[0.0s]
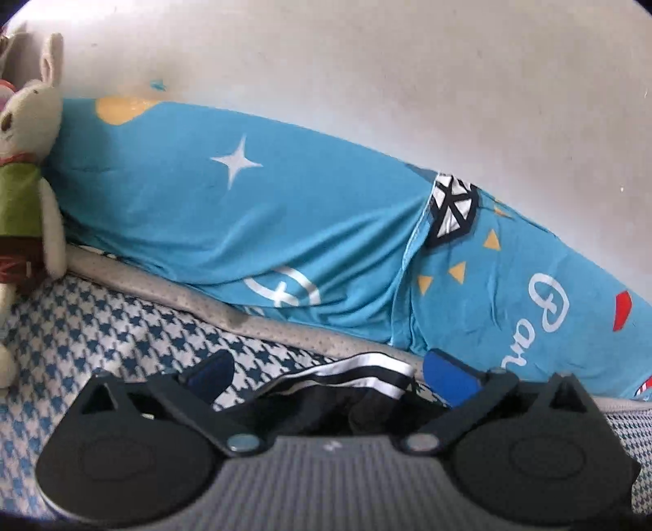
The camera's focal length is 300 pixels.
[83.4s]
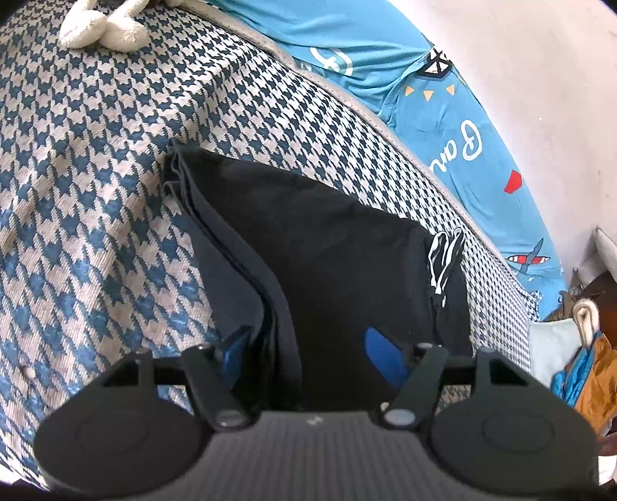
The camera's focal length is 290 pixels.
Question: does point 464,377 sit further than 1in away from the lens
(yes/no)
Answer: Yes

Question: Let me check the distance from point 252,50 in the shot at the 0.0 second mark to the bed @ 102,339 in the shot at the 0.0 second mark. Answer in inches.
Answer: 13.2in

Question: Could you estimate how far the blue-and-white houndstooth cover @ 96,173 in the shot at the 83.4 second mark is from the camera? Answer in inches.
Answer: 5.8in

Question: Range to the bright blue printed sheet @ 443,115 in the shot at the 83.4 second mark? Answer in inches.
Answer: 16.4in

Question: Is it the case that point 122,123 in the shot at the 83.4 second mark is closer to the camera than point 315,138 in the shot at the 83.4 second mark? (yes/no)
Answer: Yes

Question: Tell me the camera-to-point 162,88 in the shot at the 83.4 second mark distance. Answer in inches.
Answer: 7.9in

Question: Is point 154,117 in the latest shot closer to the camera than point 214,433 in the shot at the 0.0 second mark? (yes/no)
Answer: No

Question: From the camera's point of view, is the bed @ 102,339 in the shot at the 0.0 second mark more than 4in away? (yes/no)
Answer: Yes

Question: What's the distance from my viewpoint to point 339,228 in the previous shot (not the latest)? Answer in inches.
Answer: 10.4in

